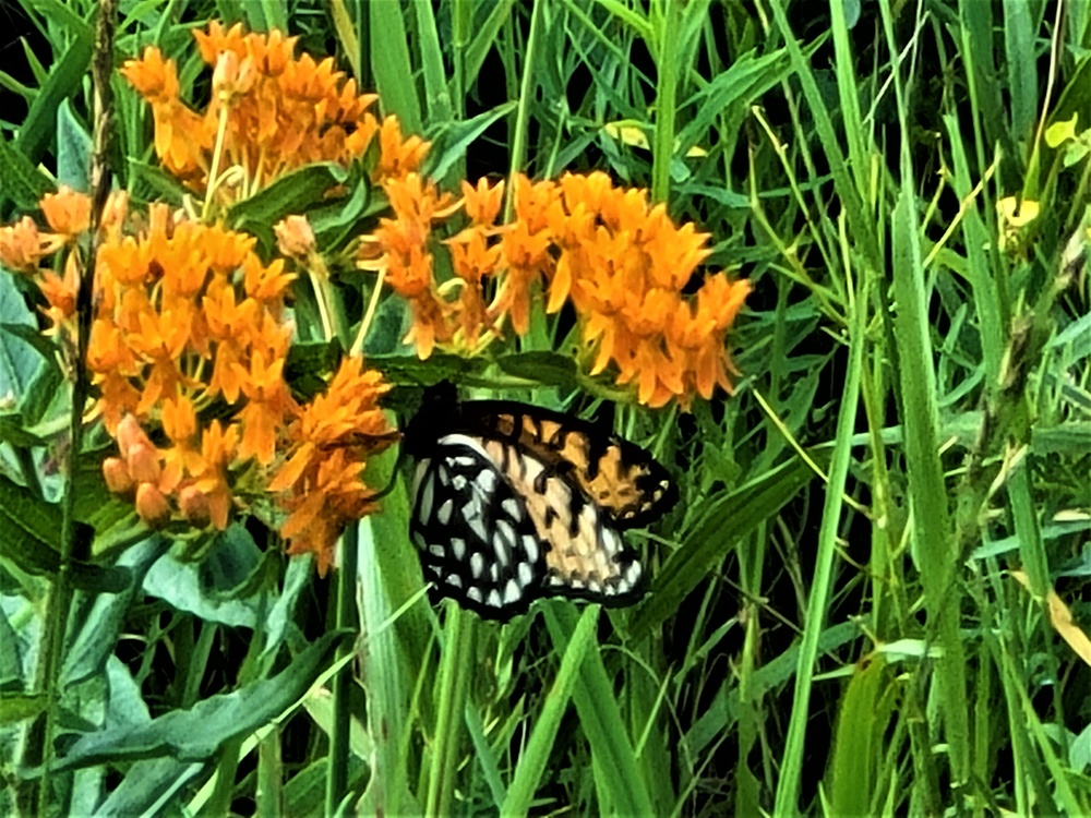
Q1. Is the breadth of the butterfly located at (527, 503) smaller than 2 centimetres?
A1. no

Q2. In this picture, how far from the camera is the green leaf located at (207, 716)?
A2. 35.4 centimetres

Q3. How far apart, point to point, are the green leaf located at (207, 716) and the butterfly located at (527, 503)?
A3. 7.0 centimetres

